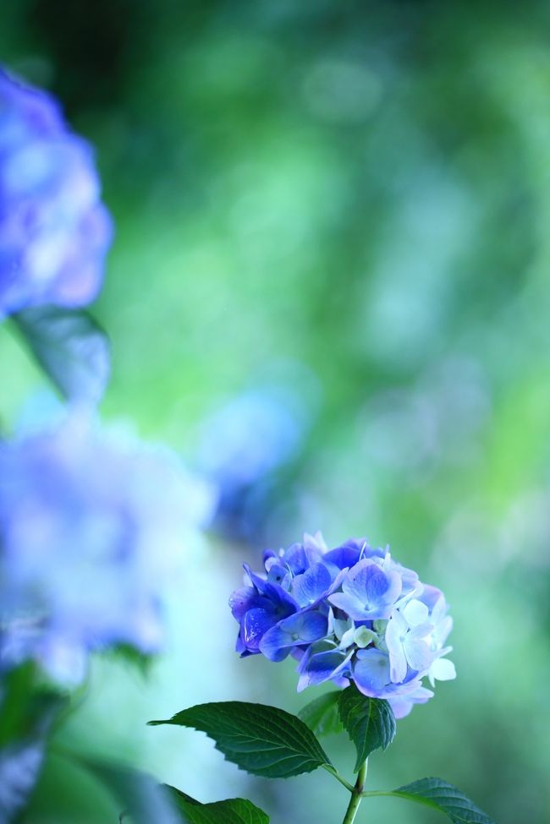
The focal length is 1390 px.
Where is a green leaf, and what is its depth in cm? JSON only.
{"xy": [255, 738], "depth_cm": 67.2}
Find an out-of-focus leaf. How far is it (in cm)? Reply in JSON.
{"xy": [68, 350], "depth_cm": 95.7}
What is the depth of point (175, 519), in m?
0.934
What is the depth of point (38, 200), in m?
0.939
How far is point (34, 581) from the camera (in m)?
0.845
